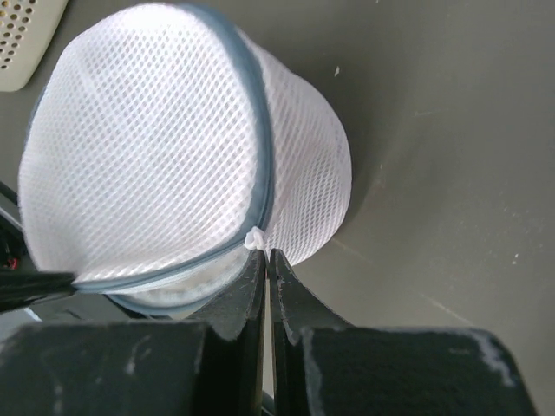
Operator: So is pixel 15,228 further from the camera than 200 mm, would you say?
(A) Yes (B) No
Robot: A
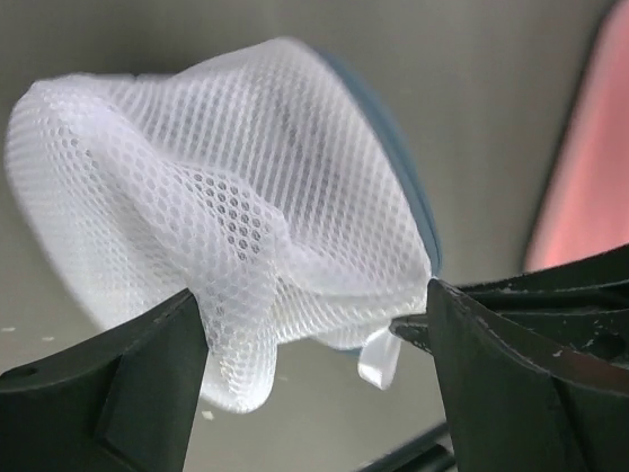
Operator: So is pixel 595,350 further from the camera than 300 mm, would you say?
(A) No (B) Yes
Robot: A
